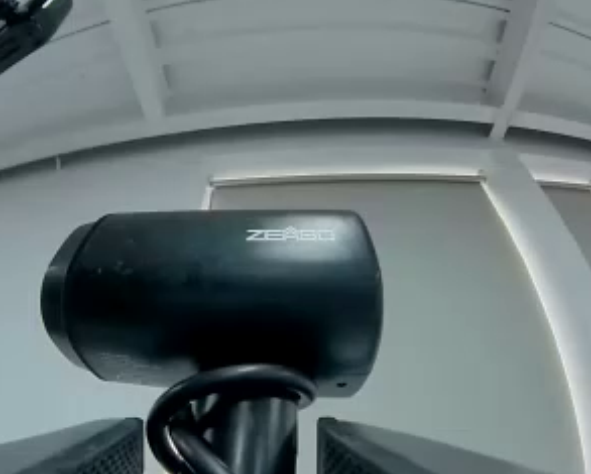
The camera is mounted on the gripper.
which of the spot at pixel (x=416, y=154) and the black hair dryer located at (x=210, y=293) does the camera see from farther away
The spot at pixel (x=416, y=154) is the farther one.
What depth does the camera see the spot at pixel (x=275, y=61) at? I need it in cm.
Maybe 160.8 cm.
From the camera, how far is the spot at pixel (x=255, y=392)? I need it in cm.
It's roughly 9.7 cm from the lens.
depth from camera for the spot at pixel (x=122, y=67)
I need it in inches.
The depth is 55.3 in.
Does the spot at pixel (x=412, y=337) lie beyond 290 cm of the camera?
Nope
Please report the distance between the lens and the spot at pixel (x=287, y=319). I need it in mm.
Close to 106 mm.
